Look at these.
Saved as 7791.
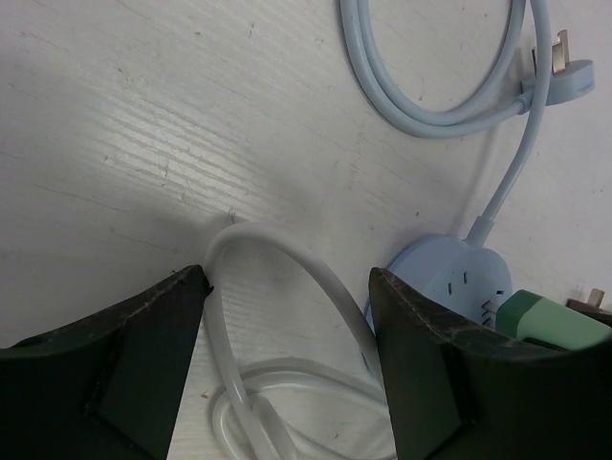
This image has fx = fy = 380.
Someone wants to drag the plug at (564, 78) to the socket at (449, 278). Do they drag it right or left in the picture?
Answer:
left
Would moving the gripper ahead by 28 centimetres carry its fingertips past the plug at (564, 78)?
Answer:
yes
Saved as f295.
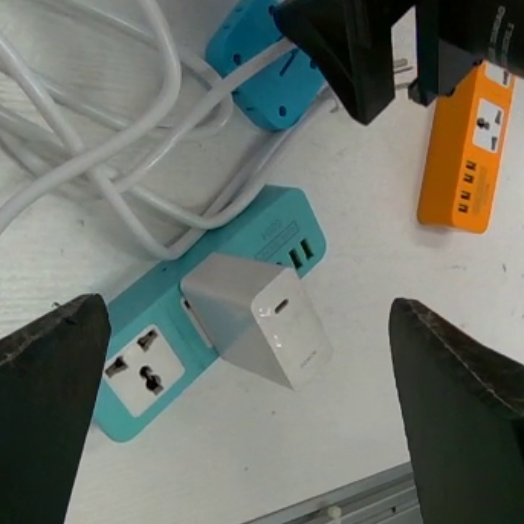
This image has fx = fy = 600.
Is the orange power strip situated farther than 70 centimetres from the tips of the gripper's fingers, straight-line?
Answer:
no
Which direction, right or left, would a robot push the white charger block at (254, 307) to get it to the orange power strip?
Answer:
right
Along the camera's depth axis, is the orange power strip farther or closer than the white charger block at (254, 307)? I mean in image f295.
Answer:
farther
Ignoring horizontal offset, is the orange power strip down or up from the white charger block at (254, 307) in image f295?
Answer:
up
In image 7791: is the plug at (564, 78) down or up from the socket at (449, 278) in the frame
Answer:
up
